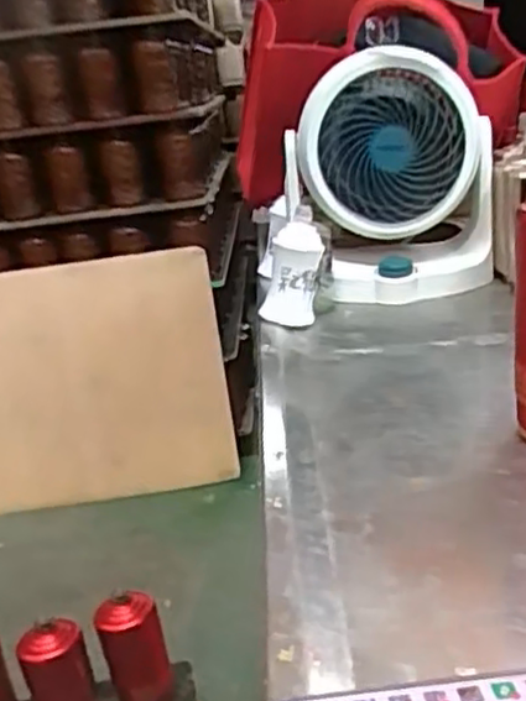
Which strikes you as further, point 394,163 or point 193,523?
point 193,523

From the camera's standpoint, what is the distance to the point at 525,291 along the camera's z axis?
54.6 cm

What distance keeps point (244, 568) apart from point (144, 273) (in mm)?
660

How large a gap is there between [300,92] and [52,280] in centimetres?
100.3

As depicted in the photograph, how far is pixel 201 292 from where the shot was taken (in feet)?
5.846

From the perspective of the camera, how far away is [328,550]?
468 millimetres

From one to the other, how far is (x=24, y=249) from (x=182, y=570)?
30.86 inches

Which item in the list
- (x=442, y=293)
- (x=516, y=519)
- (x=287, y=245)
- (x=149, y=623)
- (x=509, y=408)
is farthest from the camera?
(x=149, y=623)

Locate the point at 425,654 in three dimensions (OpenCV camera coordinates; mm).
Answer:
(76, 144, 375)

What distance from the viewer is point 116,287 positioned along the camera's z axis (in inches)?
71.33

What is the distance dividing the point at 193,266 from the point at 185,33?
0.495m

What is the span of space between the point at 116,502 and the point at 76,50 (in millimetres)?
986

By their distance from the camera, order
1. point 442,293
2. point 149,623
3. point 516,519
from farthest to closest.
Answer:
point 149,623 > point 442,293 > point 516,519

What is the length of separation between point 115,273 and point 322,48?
36.99 inches

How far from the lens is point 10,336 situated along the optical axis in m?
1.913

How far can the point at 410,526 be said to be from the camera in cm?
49.1

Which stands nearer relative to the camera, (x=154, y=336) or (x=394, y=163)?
(x=394, y=163)

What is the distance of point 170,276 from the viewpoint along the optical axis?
177.8 cm

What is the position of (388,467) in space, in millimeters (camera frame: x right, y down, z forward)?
(87, 82, 566)

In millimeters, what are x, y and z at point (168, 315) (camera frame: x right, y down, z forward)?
(-202, -73, 1804)

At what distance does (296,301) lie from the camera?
0.871 m

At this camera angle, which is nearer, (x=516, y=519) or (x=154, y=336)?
(x=516, y=519)

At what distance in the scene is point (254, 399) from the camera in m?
2.250
